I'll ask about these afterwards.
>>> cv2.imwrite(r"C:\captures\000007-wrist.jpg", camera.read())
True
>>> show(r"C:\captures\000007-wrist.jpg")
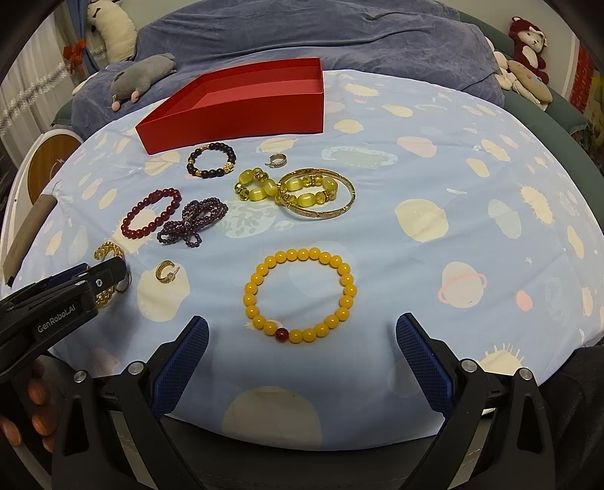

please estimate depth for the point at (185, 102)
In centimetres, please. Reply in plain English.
Relative to the camera, the point at (185, 102) sits at a depth of 30.6 centimeters.

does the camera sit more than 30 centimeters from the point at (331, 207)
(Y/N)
N

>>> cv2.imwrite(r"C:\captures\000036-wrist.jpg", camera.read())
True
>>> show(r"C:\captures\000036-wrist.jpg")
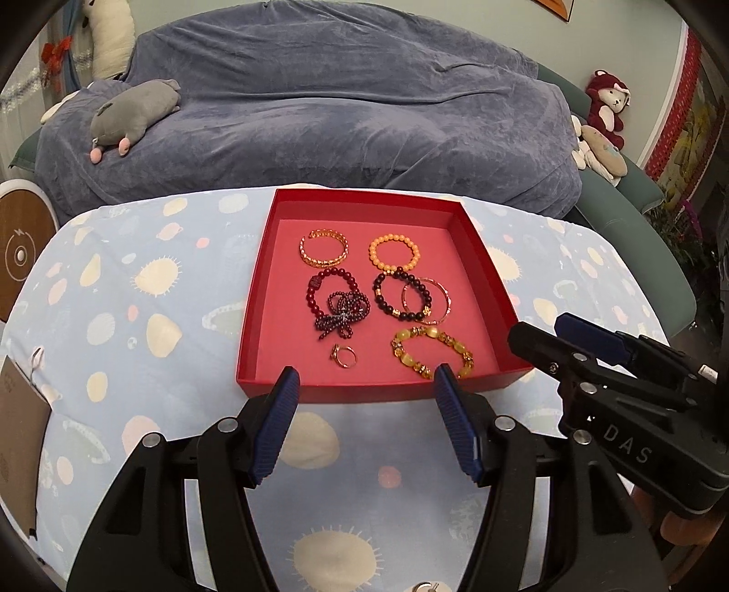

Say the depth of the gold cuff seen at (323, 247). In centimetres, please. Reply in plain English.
The camera's distance to the gold cuff seen at (323, 247) comes out to 32.1 centimeters.

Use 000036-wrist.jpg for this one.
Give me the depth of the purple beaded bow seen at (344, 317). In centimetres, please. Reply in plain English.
The camera's distance to the purple beaded bow seen at (344, 317) comes out to 25.8 centimeters.

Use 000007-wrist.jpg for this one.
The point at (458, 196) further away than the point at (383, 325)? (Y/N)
Y

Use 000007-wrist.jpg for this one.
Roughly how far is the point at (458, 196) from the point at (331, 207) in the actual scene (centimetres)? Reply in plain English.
The straight-line distance between the point at (458, 196) and the point at (331, 207) is 12.0 centimeters.

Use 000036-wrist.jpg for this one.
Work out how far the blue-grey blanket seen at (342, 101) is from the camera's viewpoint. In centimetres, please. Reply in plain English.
The blue-grey blanket seen at (342, 101) is at a depth of 85.0 centimeters.

